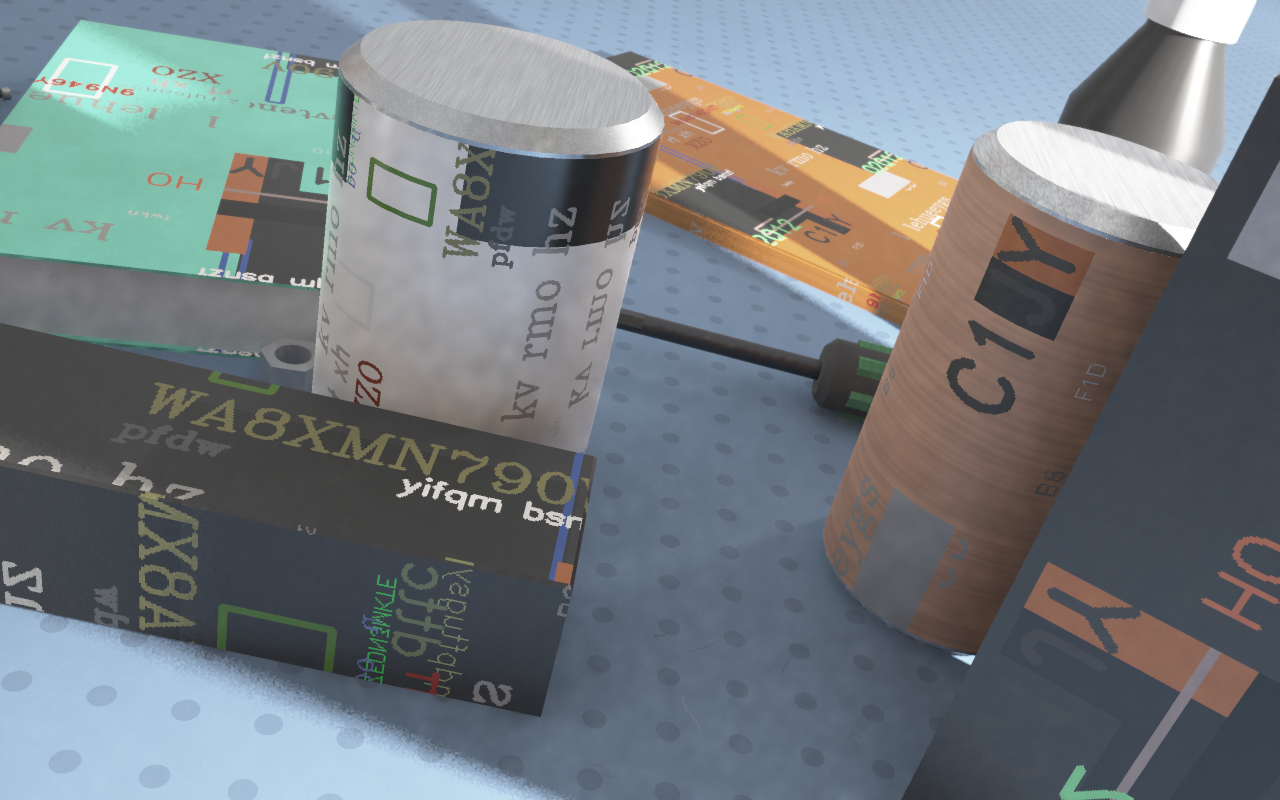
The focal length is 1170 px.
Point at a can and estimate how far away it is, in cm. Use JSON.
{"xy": [480, 227], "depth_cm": 24.5}
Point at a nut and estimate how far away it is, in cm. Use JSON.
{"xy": [288, 363], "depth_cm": 34.0}
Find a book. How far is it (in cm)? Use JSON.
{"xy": [167, 193], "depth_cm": 36.0}
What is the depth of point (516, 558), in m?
0.24
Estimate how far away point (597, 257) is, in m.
0.26
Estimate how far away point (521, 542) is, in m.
0.24
